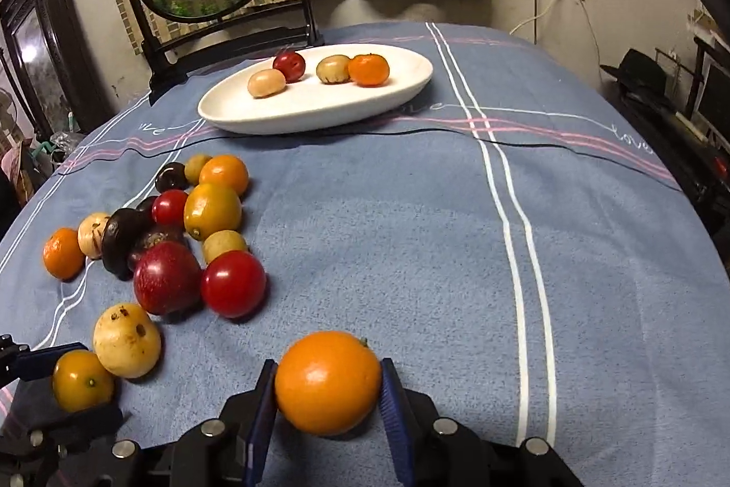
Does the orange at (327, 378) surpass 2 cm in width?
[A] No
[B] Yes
B

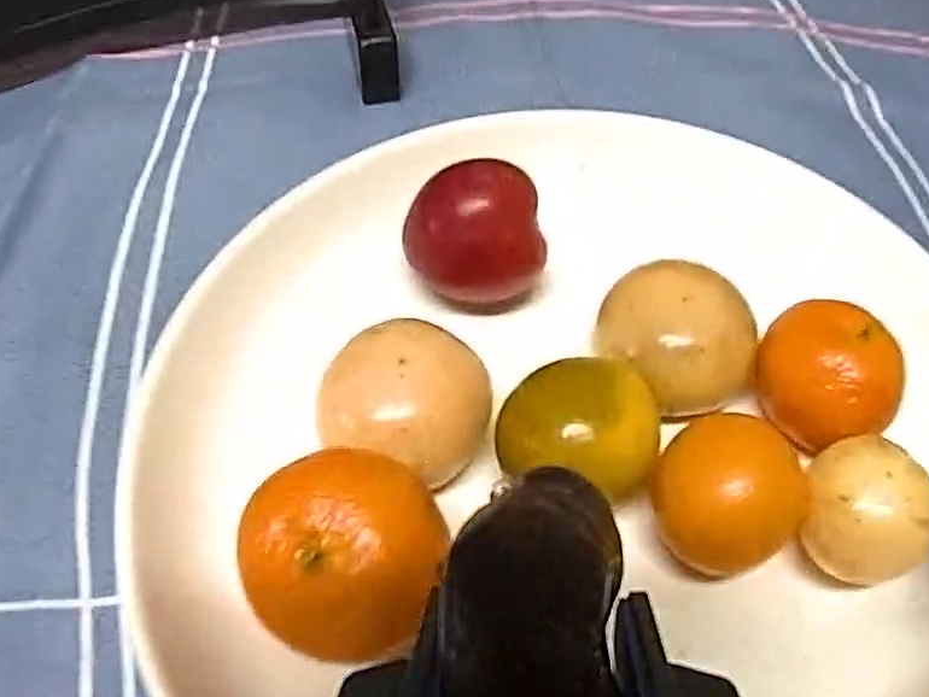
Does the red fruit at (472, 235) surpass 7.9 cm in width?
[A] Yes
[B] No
B

